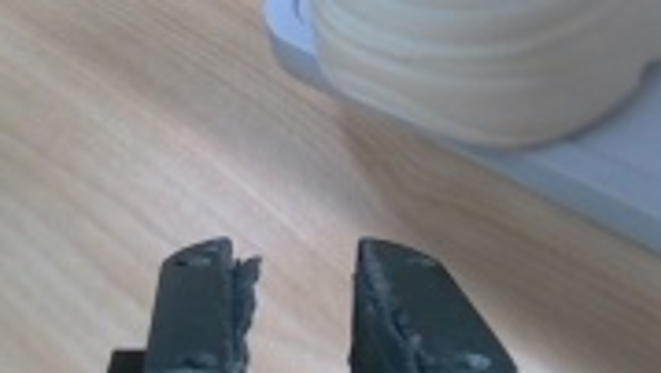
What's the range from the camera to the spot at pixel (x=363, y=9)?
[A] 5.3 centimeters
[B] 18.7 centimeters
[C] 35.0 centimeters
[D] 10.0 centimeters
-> [B]
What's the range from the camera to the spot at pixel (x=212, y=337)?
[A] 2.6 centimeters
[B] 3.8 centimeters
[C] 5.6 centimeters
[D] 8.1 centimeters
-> [D]
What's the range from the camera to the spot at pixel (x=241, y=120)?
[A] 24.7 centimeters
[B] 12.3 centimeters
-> [A]
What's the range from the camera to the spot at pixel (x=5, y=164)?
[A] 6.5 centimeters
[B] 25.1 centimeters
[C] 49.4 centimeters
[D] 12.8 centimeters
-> [B]
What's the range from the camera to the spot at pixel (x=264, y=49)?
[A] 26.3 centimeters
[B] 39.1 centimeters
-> [A]
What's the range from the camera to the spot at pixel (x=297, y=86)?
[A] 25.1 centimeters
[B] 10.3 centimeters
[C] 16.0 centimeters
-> [A]
